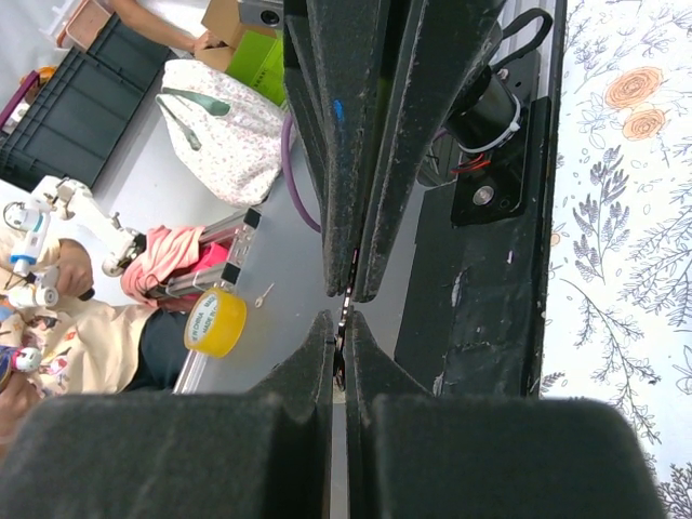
The range from the camera to point column 637, row 21 is 350 millimetres.
distance from point column 447, row 249 to point column 665, row 185 is roughly 170 millimetres
In this image, the depth of point column 343, row 169 is roughly 99 millimetres.
As the crow flies, point column 343, row 169 to point column 546, row 422 is 76 millimetres.
By my estimate, point column 665, row 185 is 275 millimetres from the camera.
The camera sees point column 147, row 111 at a depth of 2082 millimetres.
The additional distance from the camera to point column 484, row 276, beyond point column 546, row 422, is 317 millimetres.
